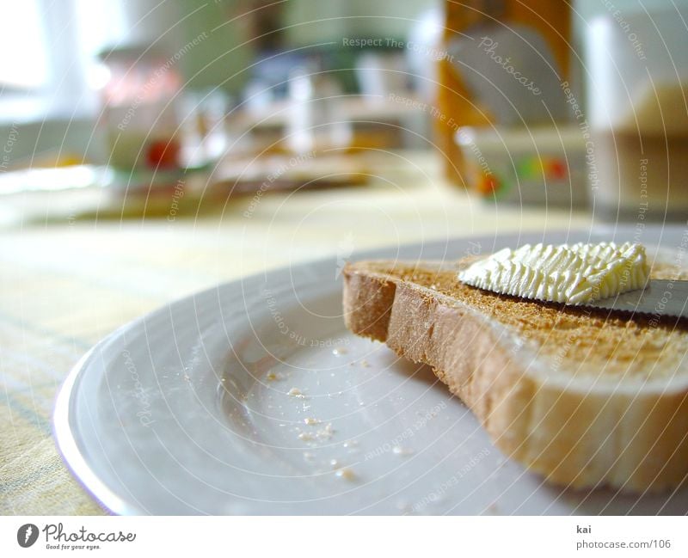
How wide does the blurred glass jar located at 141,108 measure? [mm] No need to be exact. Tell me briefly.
The blurred glass jar located at 141,108: about 68 mm.
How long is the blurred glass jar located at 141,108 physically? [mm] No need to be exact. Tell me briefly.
Maybe 110 mm.
